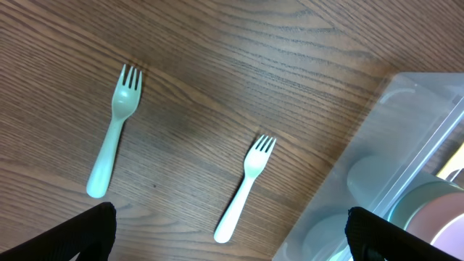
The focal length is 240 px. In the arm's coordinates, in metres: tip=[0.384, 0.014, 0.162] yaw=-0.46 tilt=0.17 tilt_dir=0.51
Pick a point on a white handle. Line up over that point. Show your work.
White handle: pixel (100, 175)
Where the gripper would land: (217, 114)
Gap right in the picture ≈ -0.129 m
Gap up in the picture ≈ -0.065 m
Picture right, in the arm's axes = (cos(yaw), sin(yaw)) = (cos(-0.46), sin(-0.46)) = (0.896, -0.444)
Picture up, in the arm's axes = (-sin(yaw), cos(yaw)) = (0.444, 0.896)
Move = gap right × picture right + gap up × picture up = -0.129 × (0.896, -0.444) + (-0.065) × (0.444, 0.896) = (-0.144, -0.001) m
Target = tip + move = (0.384, 0.014) + (-0.144, -0.001) = (0.240, 0.013) m
Distance to move = √((-0.144)² + (-0.001)²) = 0.144 m
Lined up to begin with (within 0.02 m)? 0.144 ≥ 0.02, so no
